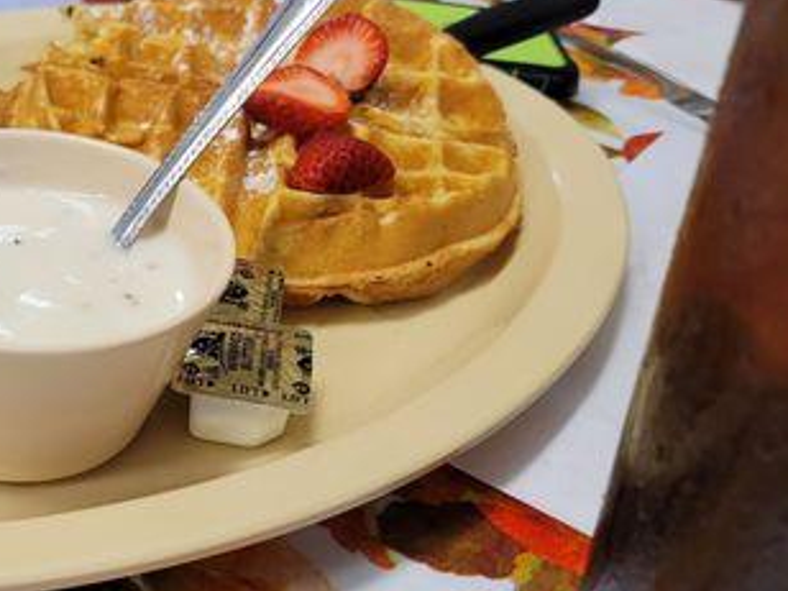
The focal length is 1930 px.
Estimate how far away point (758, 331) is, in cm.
33.3
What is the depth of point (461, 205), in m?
0.55
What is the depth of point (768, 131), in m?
0.33
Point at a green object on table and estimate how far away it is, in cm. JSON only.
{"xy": [507, 55], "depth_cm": 68.3}
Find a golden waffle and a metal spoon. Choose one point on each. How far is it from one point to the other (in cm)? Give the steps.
Golden waffle: at (249, 170), depth ≈ 56.5 cm
Metal spoon: at (264, 55), depth ≈ 52.2 cm
Difference across the image ≈ 3.0 cm
Depth difference = 56.5 - 52.2 = 4.3 cm
Straight-line distance = √(difference across the image² + depth difference²) = √(3.0² + 4.3²) = 5.2 cm
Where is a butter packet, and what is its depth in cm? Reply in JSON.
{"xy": [249, 367], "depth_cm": 47.9}
